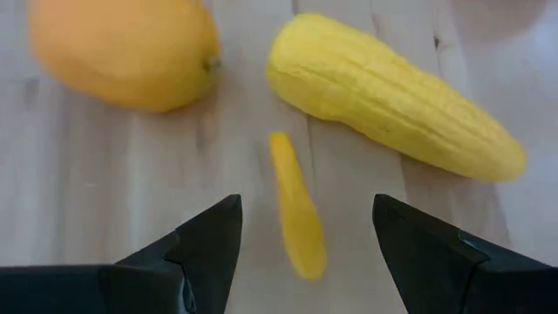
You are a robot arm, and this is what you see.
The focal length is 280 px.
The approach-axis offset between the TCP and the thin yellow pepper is 0.01 m.
